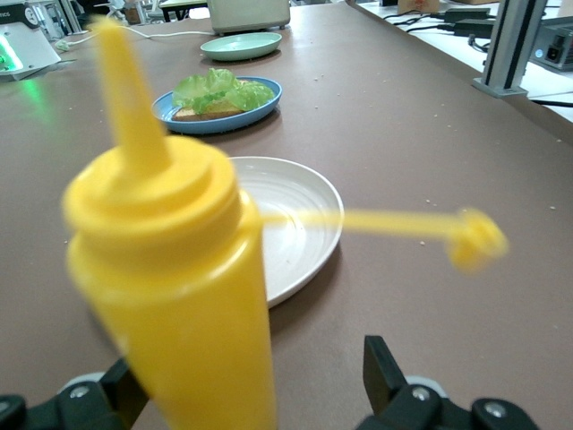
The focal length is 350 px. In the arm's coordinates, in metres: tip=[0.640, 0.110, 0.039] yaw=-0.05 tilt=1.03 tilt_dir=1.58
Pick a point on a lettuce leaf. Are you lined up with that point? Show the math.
Lettuce leaf: at (208, 93)
Where the gripper would land, going straight down: (276, 383)
Gap right in the image ~ -0.098 m
Gap up in the image ~ 0.403 m
Image right, in the arm's axes = (cos(yaw), sin(yaw)) = (cos(-0.05), sin(-0.05)) = (0.999, -0.050)
Image up, in the arm's axes = (-sin(yaw), cos(yaw)) = (0.050, 0.999)
Move = gap right * image right + gap up * image up = -0.098 * (0.999, -0.050) + 0.403 * (0.050, 0.999) = (-0.078, 0.407) m
Target = tip + move = (0.640, 0.110) + (-0.078, 0.407) = (0.562, 0.517) m
Distance to move = sqrt((-0.078)**2 + 0.407**2) = 0.414 m
Lined up (within 0.02 m)? 0.414 >= 0.02, so no
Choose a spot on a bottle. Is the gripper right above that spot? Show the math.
Bottle: at (166, 254)
Where the gripper would land, going straight down: (276, 383)
Gap right in the image ~ -0.005 m
Gap up in the image ~ -0.040 m (measured parallel to the ground, though from here the point appears above the landing spot)
Image right, in the arm's axes = (cos(yaw), sin(yaw)) = (cos(-0.05), sin(-0.05)) = (0.999, -0.050)
Image up, in the arm's axes = (-sin(yaw), cos(yaw)) = (0.050, 0.999)
Move = gap right * image right + gap up * image up = -0.005 * (0.999, -0.050) + (-0.040) * (0.050, 0.999) = (-0.007, -0.040) m
Target = tip + move = (0.640, 0.110) + (-0.007, -0.040) = (0.633, 0.070) m
Distance to move = sqrt((-0.007)**2 + (-0.040)**2) = 0.041 m
Lined up (within 0.02 m)? 0.041 >= 0.02, so no
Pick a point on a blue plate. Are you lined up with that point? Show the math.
Blue plate: at (164, 111)
Where the gripper would land, going straight down: (276, 383)
Gap right in the image ~ -0.173 m
Gap up in the image ~ 0.412 m
Image right, in the arm's axes = (cos(yaw), sin(yaw)) = (cos(-0.05), sin(-0.05)) = (0.999, -0.050)
Image up, in the arm's axes = (-sin(yaw), cos(yaw)) = (0.050, 0.999)
Move = gap right * image right + gap up * image up = -0.173 * (0.999, -0.050) + 0.412 * (0.050, 0.999) = (-0.152, 0.420) m
Target = tip + move = (0.640, 0.110) + (-0.152, 0.420) = (0.488, 0.530) m
Distance to move = sqrt((-0.152)**2 + 0.420**2) = 0.447 m
Lined up (within 0.02 m)? 0.447 >= 0.02, so no
